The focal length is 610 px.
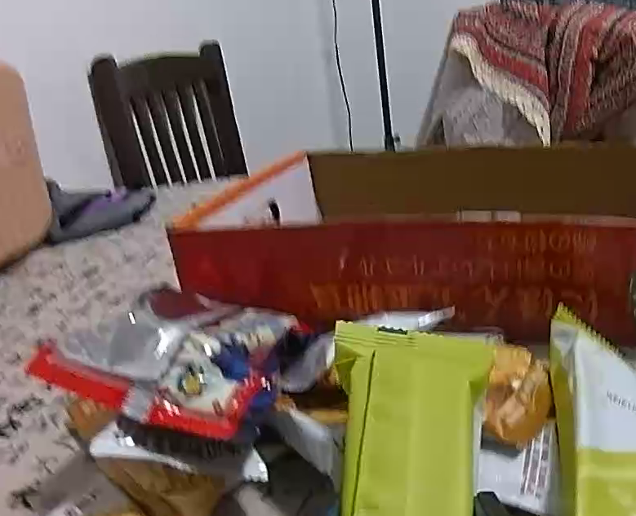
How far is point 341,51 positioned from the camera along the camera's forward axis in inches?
72.42

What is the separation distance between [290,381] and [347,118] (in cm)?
180.4

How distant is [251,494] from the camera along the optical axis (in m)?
0.23

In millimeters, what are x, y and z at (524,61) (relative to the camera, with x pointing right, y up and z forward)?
(401, 413, 1143)

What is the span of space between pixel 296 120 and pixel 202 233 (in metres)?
1.51

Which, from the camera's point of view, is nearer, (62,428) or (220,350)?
(220,350)

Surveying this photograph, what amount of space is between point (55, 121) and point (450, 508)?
38.10 inches

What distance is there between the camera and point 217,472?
0.20m

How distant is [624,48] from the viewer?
104.3cm

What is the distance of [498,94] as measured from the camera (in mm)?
1145

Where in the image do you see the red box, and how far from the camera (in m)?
(461, 282), 0.303 m

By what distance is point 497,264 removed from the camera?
0.29 meters

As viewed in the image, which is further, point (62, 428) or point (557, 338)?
point (62, 428)

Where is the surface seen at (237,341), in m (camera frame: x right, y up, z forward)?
(-0.032, -0.032, 0.236)

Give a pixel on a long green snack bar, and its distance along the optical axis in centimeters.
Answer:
(406, 478), 12.6 centimeters

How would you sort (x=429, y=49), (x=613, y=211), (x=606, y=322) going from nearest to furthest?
(x=606, y=322) → (x=613, y=211) → (x=429, y=49)

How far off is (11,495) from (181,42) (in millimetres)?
1171

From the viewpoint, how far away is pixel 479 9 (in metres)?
1.25

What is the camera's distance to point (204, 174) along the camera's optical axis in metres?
1.28
